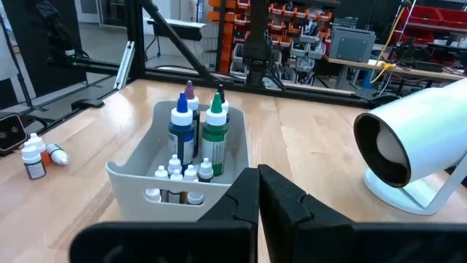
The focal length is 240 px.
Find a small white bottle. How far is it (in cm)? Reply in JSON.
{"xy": [33, 163], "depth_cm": 29.3}
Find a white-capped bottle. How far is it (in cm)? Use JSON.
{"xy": [177, 196], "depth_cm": 22.3}
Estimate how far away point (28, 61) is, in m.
2.172
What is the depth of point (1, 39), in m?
1.920
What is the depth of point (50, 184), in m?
0.296
